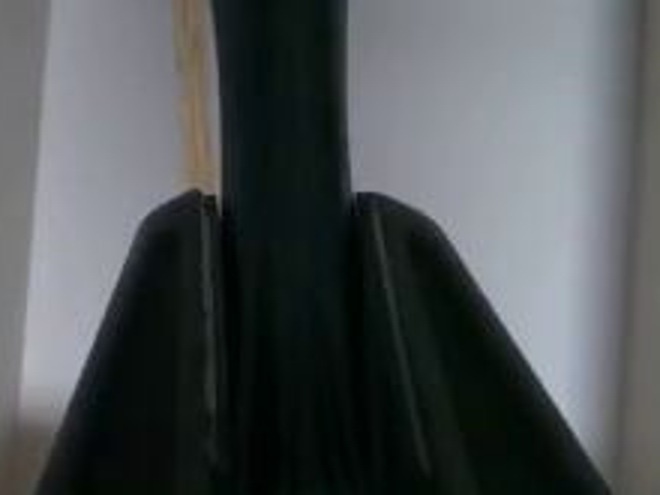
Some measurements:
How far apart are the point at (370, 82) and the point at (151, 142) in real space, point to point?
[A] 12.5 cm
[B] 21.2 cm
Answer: [A] 12.5 cm
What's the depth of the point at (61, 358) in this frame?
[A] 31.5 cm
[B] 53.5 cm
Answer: [B] 53.5 cm
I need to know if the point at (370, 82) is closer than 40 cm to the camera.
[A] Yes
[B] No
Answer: [B] No
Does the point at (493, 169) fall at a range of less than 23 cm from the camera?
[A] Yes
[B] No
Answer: [B] No
